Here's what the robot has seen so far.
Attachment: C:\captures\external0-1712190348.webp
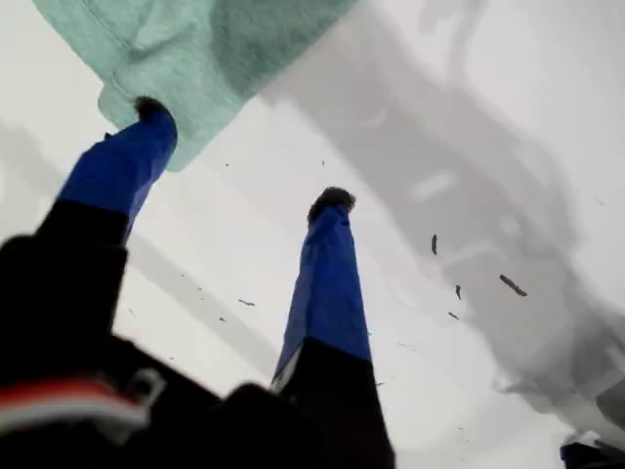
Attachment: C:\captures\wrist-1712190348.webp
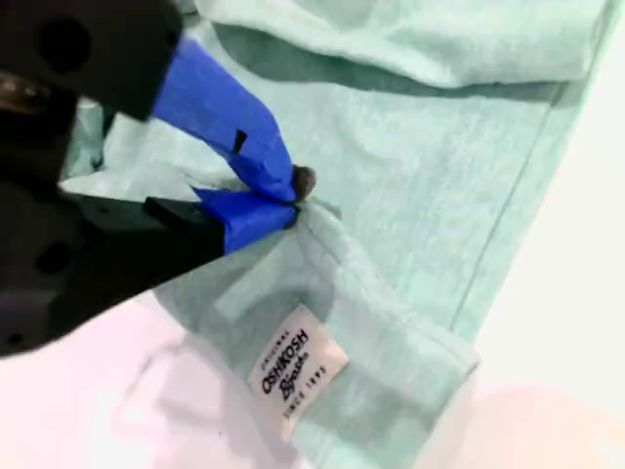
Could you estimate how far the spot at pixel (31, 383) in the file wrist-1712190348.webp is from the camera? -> 18.3 cm
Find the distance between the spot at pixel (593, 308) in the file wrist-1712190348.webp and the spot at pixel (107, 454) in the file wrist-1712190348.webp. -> 15.9 cm
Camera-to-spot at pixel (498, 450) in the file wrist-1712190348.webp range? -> 9.3 cm
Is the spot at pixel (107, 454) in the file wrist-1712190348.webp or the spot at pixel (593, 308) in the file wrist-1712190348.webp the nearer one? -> the spot at pixel (593, 308) in the file wrist-1712190348.webp
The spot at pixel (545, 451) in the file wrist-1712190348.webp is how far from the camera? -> 8.9 cm
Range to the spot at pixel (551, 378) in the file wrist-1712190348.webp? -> 9.2 cm
